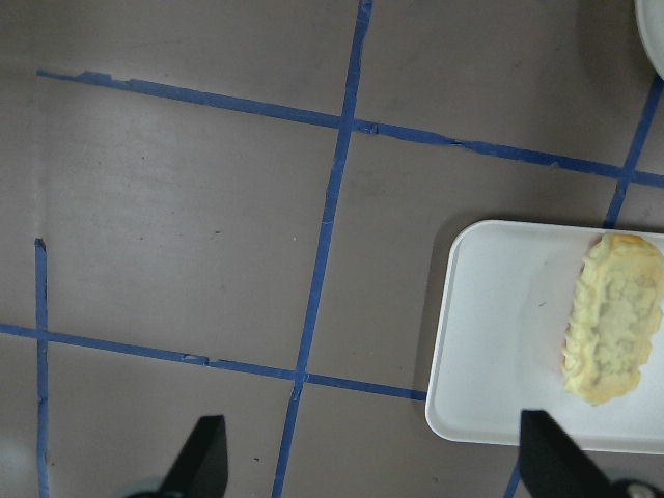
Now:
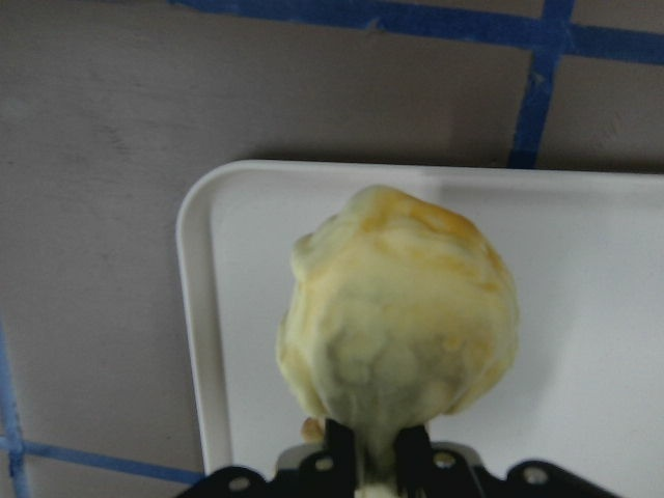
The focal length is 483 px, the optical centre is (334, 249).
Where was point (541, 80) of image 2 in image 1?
[620, 191]
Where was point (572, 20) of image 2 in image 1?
[635, 169]
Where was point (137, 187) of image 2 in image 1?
[423, 229]
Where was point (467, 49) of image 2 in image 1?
[592, 177]
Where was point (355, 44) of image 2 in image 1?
[544, 171]
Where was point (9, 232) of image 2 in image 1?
[344, 249]
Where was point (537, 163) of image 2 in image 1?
[615, 226]
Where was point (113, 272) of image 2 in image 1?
[397, 272]
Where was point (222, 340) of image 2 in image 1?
[449, 309]
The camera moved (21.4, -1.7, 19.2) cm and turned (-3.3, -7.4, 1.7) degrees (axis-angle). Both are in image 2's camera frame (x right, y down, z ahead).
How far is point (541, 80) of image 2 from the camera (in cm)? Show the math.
Match in image 1: (620, 191)
Lens distortion: small
With the camera's turn undone = (620, 191) rotated by (3.3, 7.4, -1.7) degrees = (713, 145)
Shift in x = 713 - 541 = 172 px
Pixels from centre = 713 - 334 = 379 px
Depth = (focal length * move right - pixels from centre * move ahead) / shift = (483 * 21.4 - 379 * 19.2) / 172 = (10336.2 - 7276.8) / 172 = 3059.4 / 172 = 17.8 cm
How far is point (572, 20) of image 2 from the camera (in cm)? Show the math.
Match in image 1: (635, 169)
Lens distortion: small
With the camera's turn undone = (635, 169) rotated by (3.3, 7.4, -1.7) degrees = (731, 120)
Shift in x = 731 - 572 = 159 px
Pixels from centre = 731 - 334 = 397 px
Depth = (focal length * move right - pixels from centre * move ahead) / shift = (483 * 21.4 - 397 * 19.2) / 159 = (10336.2 - 7622.4) / 159 = 2713.8 / 159 = 17.1 cm
